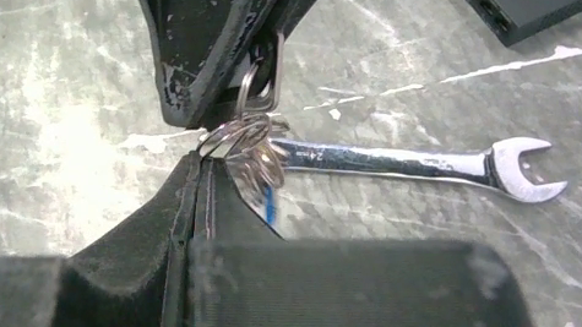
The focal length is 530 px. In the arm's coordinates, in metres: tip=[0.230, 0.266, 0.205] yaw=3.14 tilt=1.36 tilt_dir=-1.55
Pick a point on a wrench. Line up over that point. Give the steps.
Wrench: pixel (488, 168)
Spot straight below the gripper: (260, 286)
Offset right in the picture ≈ 0.143 m
Offset up in the picture ≈ 0.064 m
Picture right, in the arm's axes = (cos(yaw), sin(yaw)) = (cos(3.14), sin(3.14)) = (-1.000, 0.002)
Picture up, in the arm's axes = (-sin(yaw), cos(yaw)) = (-0.002, -1.000)
Move = offset right × picture right + offset up × picture up = 0.143 × (-1.000, 0.002) + 0.064 × (-0.002, -1.000) = (-0.143, -0.064) m
Goal = tip + move = (0.230, 0.266) + (-0.143, -0.064) = (0.087, 0.202) m
Length of the move = √((-0.143)² + (-0.064)²) = 0.157 m
Already lined up (within 0.02 m)? 0.157 ≥ 0.02, so no
